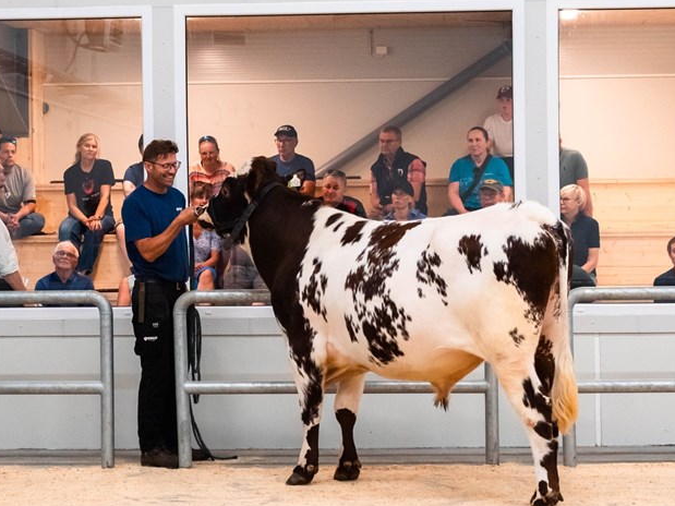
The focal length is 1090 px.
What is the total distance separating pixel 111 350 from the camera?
5708mm

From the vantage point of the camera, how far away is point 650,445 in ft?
20.6

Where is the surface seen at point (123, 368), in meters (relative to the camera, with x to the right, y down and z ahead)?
(-1.25, 0.67, 6.31)

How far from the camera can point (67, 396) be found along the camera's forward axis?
20.7 feet

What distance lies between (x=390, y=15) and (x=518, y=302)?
2285 mm

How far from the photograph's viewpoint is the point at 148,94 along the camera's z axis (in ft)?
20.7

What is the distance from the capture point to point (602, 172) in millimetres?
6333

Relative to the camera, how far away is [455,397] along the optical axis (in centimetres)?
629

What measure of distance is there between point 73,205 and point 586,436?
3.26 m

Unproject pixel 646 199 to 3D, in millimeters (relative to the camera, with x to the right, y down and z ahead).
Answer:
(1767, -309, 6361)

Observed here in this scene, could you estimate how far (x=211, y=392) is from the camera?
18.5ft

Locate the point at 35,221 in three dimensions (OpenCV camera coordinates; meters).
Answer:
(-1.79, -0.18, 6.38)

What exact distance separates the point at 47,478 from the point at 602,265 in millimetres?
3296

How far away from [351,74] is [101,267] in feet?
6.07

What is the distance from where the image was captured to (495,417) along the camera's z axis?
5.81 metres

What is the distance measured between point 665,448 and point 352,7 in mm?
3062

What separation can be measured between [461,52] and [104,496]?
3.17m

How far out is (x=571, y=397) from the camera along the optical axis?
16.2ft
